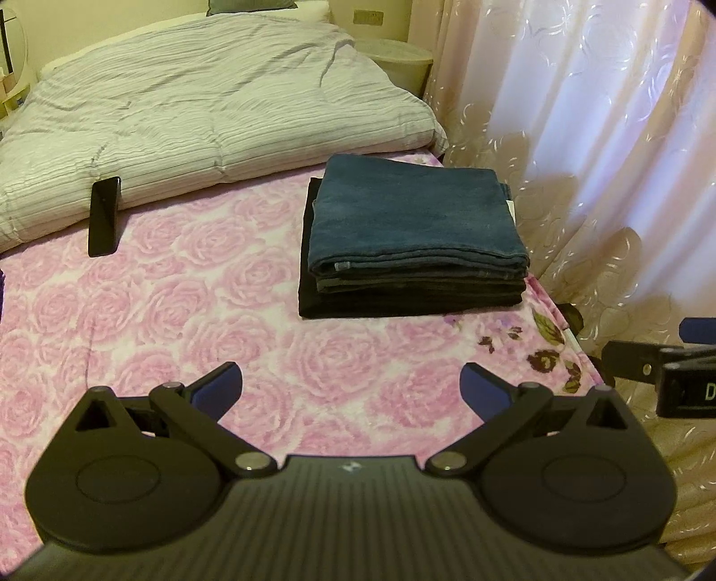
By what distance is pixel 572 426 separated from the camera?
64 millimetres

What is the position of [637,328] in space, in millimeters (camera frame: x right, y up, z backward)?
(904, -136, -764)

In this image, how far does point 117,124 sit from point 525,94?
4.351 ft

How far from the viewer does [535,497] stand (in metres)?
0.045

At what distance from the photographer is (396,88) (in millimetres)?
758

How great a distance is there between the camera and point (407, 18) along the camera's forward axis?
54.66 inches

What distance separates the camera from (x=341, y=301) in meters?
0.472

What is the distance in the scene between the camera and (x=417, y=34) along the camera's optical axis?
1.358 meters

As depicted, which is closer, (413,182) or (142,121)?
(413,182)

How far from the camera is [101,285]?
484mm

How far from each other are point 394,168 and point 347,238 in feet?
0.584

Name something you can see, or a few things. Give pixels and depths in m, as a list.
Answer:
- pink blanket (188, 295): 0.491 m

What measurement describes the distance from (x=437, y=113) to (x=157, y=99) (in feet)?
4.085

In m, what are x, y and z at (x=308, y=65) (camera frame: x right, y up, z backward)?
(-0.134, 0.653, -0.819)

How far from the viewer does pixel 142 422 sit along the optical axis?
0.251 ft

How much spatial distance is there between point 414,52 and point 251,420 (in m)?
1.707

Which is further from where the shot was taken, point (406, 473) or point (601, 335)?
point (601, 335)

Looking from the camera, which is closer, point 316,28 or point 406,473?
point 406,473
